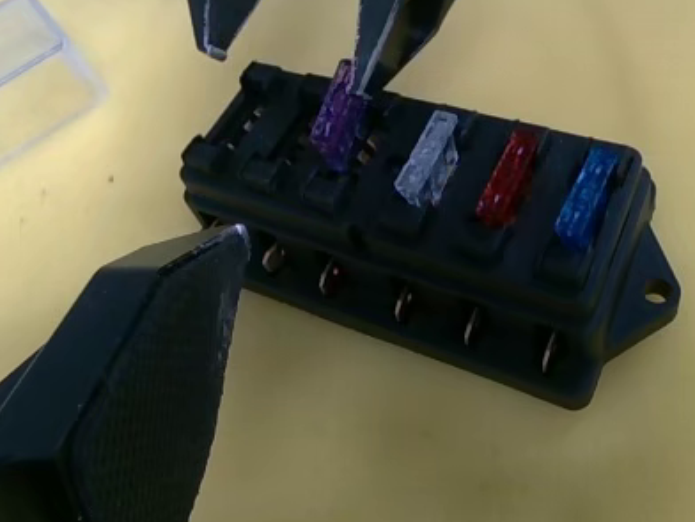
Is a leftward move in the image the correct choice for getting from the blue fuse near (578, 224) to the purple fuse near (337, 123)?
yes
Which piece, right or left, would the blue fuse near (578, 224) land in if the picture were sliced top to bottom at a point between the blue fuse near (578, 224) and the purple fuse near (337, 123)?
right
Turning the picture 90 degrees anticlockwise into portrait, which half would hold the red fuse near (507, 185), the top or bottom?
top
